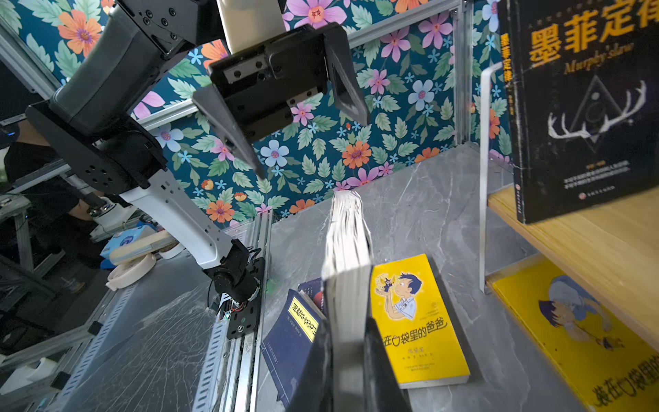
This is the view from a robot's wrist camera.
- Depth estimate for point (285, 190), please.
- 83.3 centimetres
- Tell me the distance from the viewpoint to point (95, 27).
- 54.7 centimetres
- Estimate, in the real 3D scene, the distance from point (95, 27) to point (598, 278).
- 98.8 centimetres
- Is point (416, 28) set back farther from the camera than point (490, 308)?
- Yes
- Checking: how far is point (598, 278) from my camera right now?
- 20.5 centimetres
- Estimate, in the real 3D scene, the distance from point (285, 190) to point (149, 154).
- 46.8 centimetres
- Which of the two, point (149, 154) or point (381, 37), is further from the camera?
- Point (381, 37)
